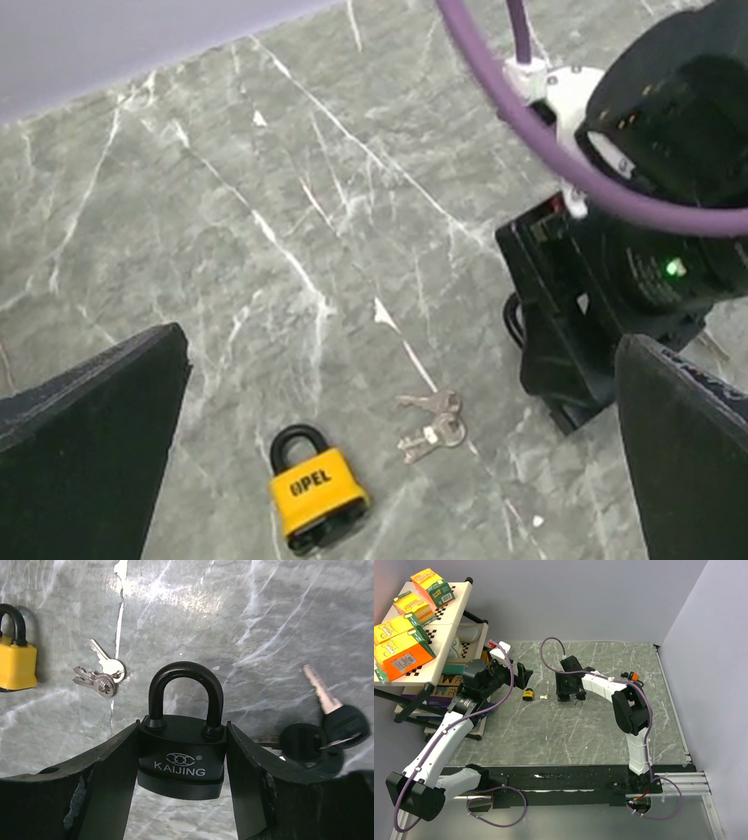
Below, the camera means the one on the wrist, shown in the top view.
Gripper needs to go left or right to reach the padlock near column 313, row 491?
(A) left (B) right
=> (A)
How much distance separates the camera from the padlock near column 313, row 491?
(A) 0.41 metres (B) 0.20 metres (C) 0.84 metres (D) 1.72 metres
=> (A)
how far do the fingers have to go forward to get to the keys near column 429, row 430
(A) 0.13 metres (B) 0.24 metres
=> (A)
